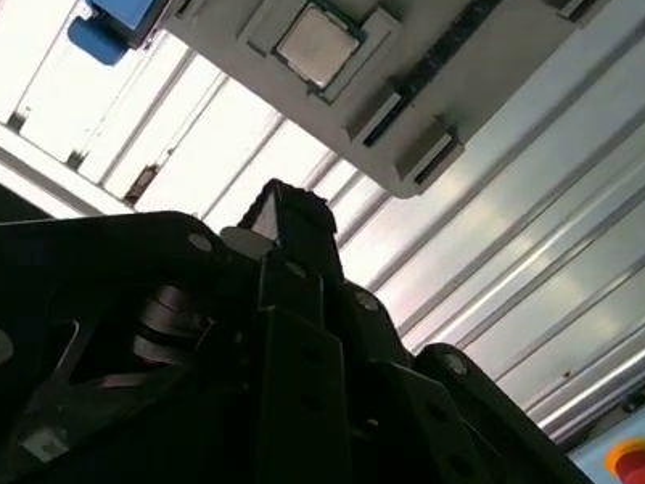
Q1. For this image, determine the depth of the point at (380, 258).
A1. ~16.4 in

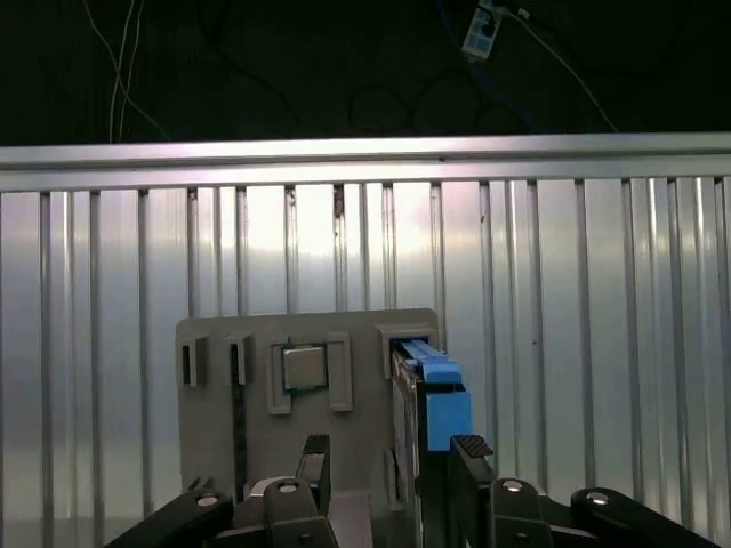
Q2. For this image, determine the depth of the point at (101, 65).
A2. ~48.0 in

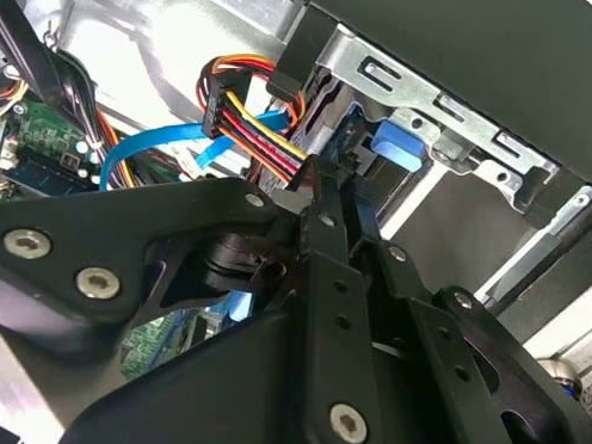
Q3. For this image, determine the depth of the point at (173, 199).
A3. ~3.8 in

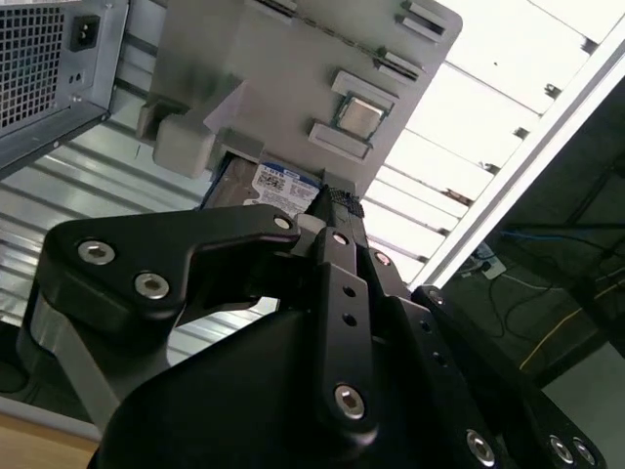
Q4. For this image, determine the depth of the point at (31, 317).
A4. ~3.0 in

